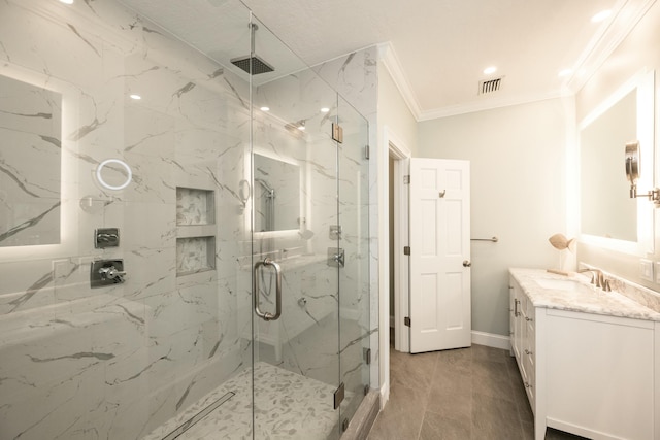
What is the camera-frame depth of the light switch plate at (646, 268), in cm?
167.0
